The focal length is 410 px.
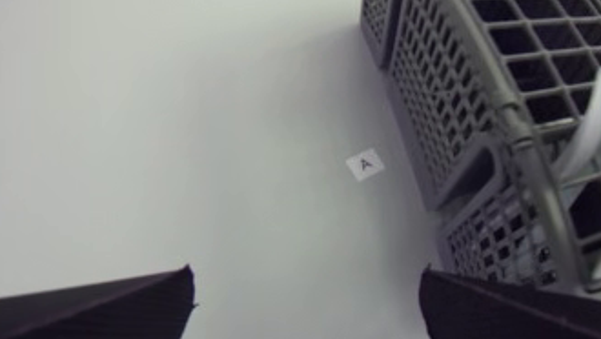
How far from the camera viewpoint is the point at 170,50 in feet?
0.92

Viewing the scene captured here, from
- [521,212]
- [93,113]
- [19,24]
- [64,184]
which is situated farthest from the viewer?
[19,24]

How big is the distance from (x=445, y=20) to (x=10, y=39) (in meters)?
0.37

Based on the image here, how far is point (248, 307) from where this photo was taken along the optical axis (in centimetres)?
20.8

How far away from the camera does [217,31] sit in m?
0.28

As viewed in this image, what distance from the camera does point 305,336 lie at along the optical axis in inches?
7.88

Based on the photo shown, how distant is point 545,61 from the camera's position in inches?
5.12

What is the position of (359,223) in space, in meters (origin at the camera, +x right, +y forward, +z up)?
(0.032, 0.223, -0.029)

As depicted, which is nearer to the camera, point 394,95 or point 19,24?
point 394,95

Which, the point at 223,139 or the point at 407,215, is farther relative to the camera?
the point at 223,139

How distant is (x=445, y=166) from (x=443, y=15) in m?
0.07

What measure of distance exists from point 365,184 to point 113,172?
155 mm

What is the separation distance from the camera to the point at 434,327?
92 millimetres

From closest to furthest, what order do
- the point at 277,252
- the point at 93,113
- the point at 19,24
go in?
the point at 277,252 < the point at 93,113 < the point at 19,24

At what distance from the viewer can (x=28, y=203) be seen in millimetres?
237

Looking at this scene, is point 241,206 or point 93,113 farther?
point 93,113

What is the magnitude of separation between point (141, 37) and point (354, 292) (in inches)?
9.32

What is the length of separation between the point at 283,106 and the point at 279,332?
13.5cm

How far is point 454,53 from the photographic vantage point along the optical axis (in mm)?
152

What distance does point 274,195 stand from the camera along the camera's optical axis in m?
0.23

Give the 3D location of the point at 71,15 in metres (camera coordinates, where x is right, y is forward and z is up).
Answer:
(-0.203, 0.308, 0.136)

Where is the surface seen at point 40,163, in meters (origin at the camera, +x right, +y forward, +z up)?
(-0.182, 0.249, 0.005)

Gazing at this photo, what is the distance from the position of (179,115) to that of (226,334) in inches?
5.45
